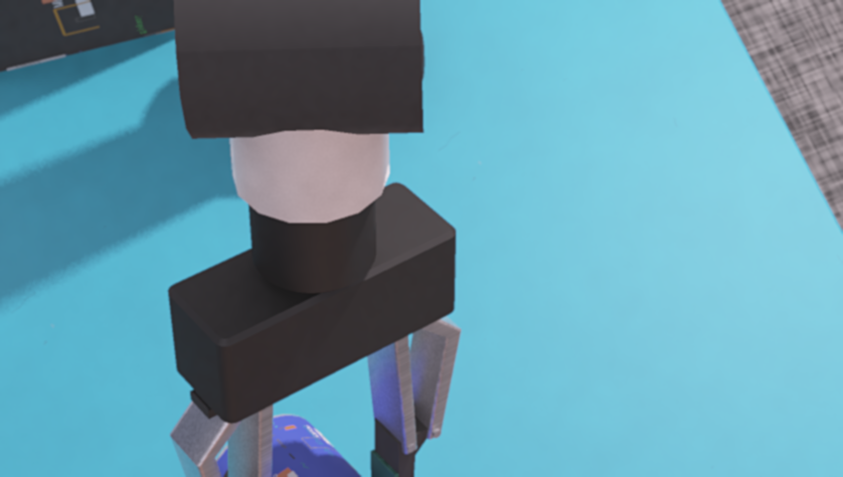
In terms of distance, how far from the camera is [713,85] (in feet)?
4.455

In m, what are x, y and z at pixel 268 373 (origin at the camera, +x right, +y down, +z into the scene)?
(-0.062, 0.055, 0.776)

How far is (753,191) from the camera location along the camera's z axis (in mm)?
1328

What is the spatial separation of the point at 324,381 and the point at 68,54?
0.309 meters

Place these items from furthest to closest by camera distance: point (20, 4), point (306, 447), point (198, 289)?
point (20, 4)
point (306, 447)
point (198, 289)

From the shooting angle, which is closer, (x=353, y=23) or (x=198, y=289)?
(x=353, y=23)

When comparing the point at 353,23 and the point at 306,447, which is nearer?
the point at 353,23

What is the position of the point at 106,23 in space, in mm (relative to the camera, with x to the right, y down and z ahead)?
(-222, -152, 1344)

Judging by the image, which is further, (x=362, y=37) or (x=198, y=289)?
(x=198, y=289)

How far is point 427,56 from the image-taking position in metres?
1.369

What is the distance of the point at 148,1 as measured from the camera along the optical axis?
4.370 ft

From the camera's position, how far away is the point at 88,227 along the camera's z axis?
132.4 centimetres

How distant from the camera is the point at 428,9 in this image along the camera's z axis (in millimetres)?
1383

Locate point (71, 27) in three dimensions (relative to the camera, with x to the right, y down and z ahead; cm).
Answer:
(-24.6, -14.8, 133.6)

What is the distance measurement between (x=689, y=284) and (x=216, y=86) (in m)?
0.676

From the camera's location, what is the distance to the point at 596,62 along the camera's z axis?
136.6 cm

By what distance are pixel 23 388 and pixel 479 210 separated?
1.095ft

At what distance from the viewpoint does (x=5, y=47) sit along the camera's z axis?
133.7cm

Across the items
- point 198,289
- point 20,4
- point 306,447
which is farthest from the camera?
point 20,4

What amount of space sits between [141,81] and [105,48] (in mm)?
39

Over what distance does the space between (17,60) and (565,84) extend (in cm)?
39.1

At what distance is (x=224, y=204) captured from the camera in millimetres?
1329

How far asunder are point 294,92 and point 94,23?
27.07 inches
